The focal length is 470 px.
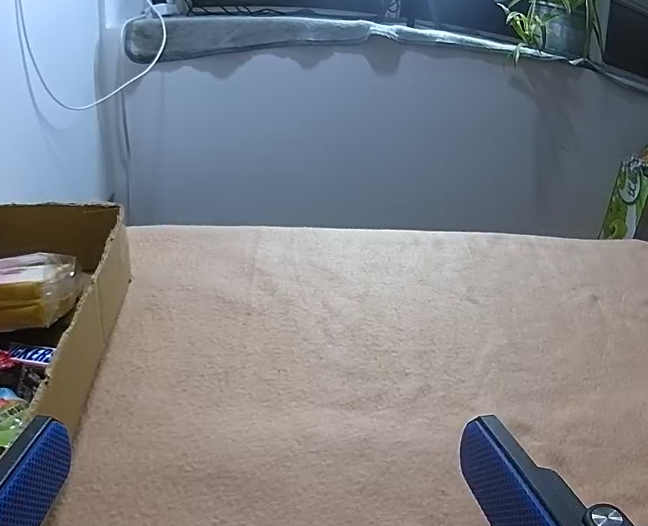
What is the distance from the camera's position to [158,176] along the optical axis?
0.820m

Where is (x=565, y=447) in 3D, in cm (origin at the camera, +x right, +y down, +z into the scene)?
(15.4, 11.0, 24.5)

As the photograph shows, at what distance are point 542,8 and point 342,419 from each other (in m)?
0.826

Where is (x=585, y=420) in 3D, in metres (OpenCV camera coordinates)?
(0.180, 0.102, 0.265)

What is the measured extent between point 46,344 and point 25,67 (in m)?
0.379

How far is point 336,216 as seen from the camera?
902 millimetres

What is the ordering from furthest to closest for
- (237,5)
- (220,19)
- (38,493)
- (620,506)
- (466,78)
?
(237,5)
(466,78)
(220,19)
(620,506)
(38,493)

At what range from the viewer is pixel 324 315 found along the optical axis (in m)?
0.343

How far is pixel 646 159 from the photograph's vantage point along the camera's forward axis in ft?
2.829

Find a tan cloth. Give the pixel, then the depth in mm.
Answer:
[351,357], 308 mm

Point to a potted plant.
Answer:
[559,9]

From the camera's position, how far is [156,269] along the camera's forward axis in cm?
37.5

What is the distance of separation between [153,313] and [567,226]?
38.58 inches

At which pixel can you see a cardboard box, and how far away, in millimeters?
(101,304), 269 millimeters

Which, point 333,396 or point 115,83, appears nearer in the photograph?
point 333,396

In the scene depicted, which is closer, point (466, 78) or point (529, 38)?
point (529, 38)

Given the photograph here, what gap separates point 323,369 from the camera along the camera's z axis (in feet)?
0.968

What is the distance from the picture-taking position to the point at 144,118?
761mm

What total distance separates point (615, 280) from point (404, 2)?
641 mm

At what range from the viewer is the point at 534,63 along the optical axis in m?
0.793
